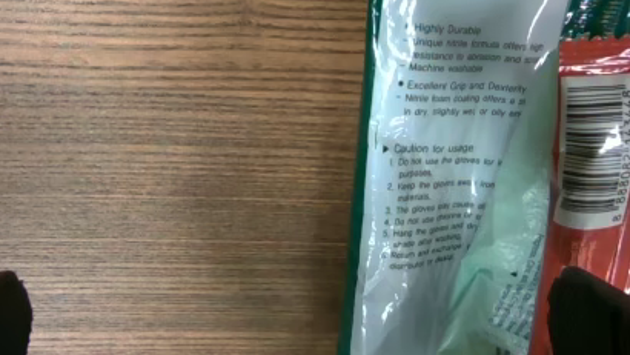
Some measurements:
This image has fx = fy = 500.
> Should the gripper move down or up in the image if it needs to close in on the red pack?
up
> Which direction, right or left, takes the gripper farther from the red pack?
left
